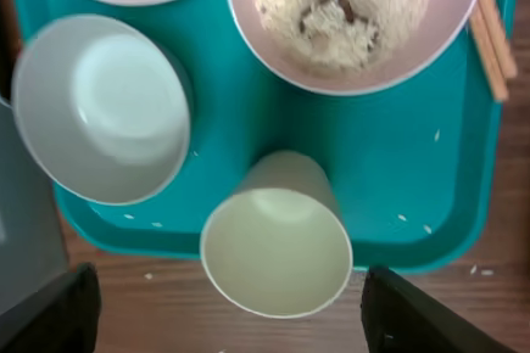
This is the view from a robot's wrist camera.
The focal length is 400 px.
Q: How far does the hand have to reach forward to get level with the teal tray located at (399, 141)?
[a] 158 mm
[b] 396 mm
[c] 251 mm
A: [a]
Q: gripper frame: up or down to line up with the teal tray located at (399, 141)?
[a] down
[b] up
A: [a]
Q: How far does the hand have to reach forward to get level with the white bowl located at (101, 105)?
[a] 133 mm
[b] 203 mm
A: [b]
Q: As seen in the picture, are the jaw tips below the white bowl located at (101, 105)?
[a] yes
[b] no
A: [a]
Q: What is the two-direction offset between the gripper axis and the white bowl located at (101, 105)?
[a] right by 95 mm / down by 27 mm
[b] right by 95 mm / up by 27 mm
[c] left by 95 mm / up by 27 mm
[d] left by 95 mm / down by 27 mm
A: [d]
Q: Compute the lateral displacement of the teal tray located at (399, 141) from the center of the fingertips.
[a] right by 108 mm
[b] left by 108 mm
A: [a]
